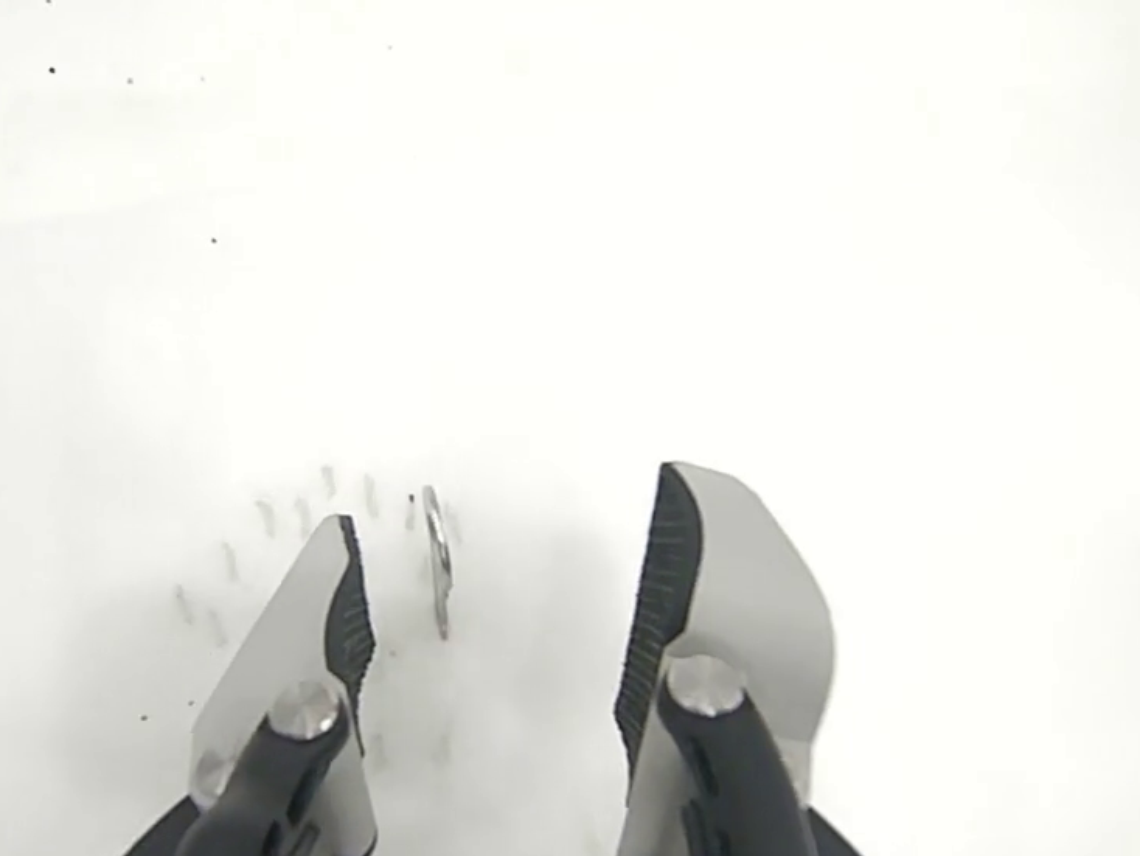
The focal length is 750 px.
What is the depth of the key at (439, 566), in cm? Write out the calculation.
Physical size ≈ 3.0 cm
Edge pixels: (430, 486), (448, 636)
Size in pixels = √((448 - 430)² + (636 - 486)²) = 151 px
Distance = focal length × physical size / size in pixels = 750 × 3.0 / 151 = 14.9 cm
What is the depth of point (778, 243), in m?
0.168
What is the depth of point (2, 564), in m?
0.143
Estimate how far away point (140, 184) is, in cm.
15.5
